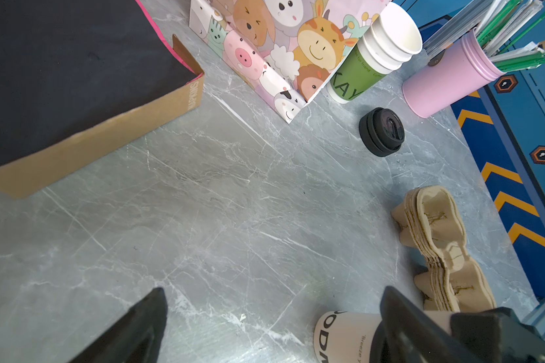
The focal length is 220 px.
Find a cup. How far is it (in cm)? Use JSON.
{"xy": [342, 342], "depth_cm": 22.9}
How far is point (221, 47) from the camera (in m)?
0.33
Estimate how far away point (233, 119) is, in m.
0.32
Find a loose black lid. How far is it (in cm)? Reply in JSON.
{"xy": [381, 131], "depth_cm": 40.5}
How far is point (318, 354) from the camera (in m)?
0.26
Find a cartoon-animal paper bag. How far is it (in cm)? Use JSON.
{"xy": [275, 32], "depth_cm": 26.4}
